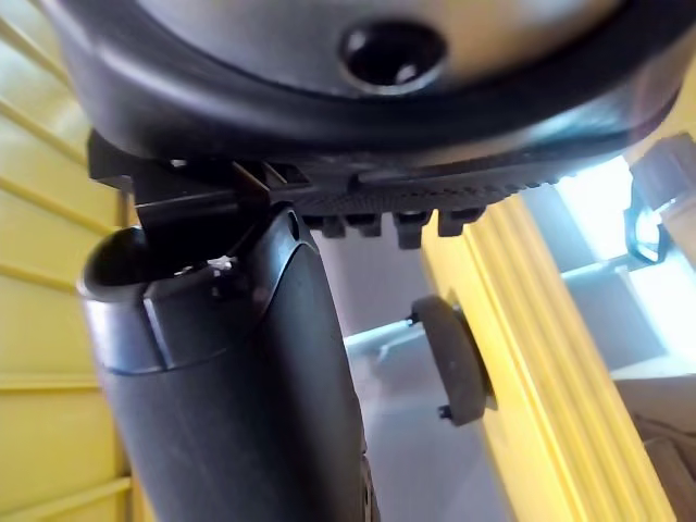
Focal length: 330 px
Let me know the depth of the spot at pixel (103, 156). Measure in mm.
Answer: 66 millimetres
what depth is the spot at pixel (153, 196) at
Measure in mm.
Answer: 62 millimetres
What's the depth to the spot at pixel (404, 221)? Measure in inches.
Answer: 4.5 inches
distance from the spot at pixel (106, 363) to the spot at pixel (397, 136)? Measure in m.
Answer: 0.061 metres
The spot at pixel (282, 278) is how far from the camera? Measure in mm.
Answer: 61 millimetres
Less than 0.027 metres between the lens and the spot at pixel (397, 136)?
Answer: no
